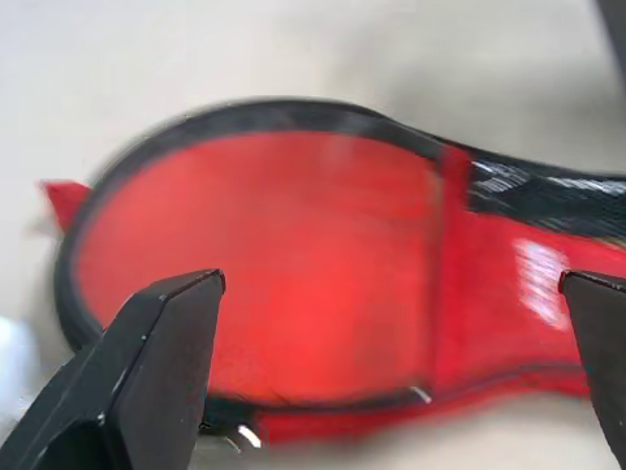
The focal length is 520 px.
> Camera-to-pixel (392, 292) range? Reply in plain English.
The distance from the camera to pixel (392, 292) is 19 centimeters.
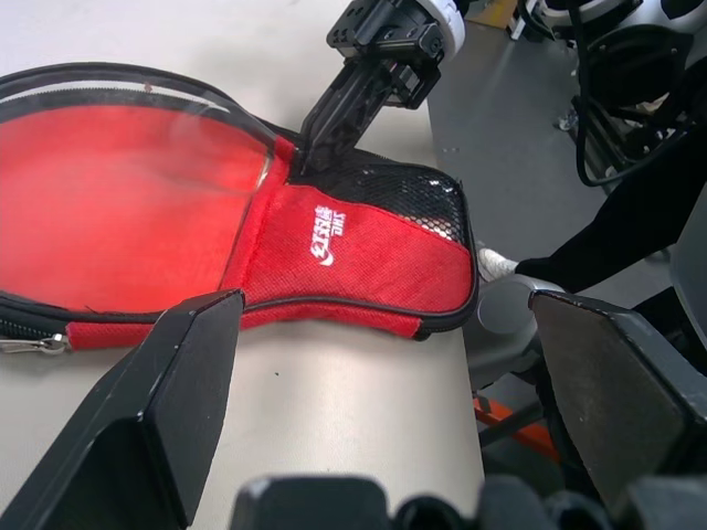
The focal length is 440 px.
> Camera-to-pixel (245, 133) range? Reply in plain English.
The distance from the camera to pixel (245, 133) is 26 centimeters.
